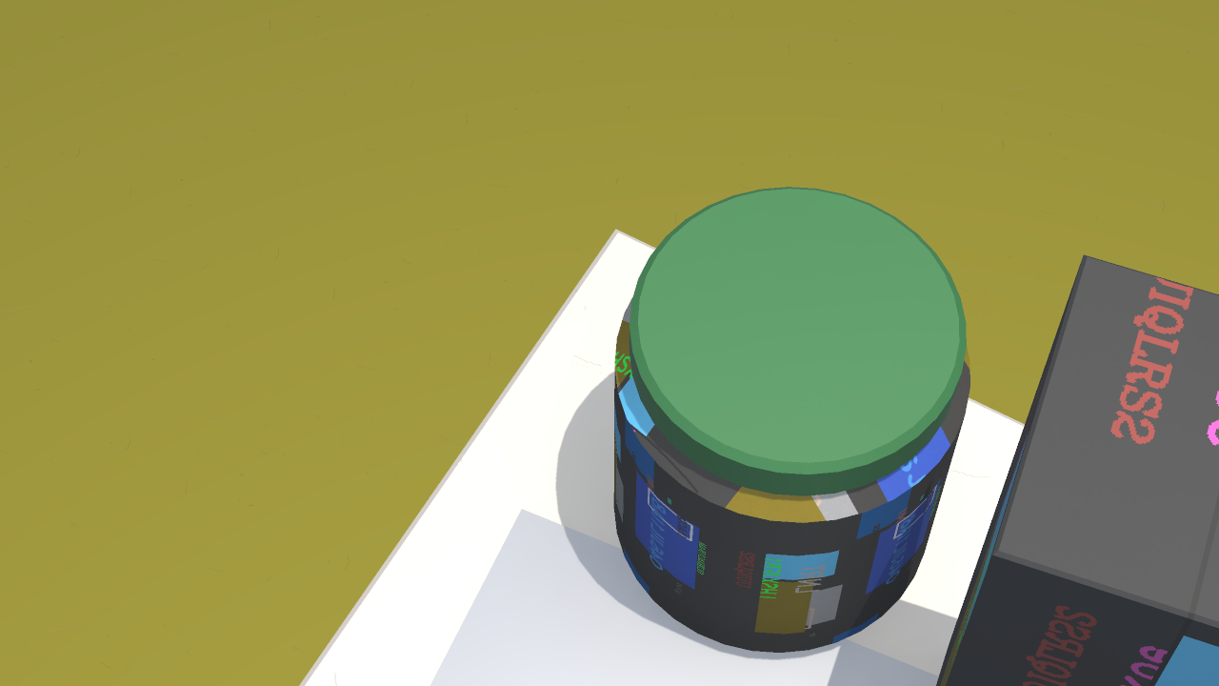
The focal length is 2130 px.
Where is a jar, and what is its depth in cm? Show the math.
Location: (786, 416)
Edge pixels: (614, 419), (963, 419)
Apparent size = 963 - 614 = 349 px
Physical size ≈ 8.6 cm
Distance from the camera = focal length · physical size / apparent size = 2130 · 8.6 / 349 = 52.5 cm
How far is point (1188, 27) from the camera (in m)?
1.616
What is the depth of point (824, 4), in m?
1.627
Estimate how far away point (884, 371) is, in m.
0.506
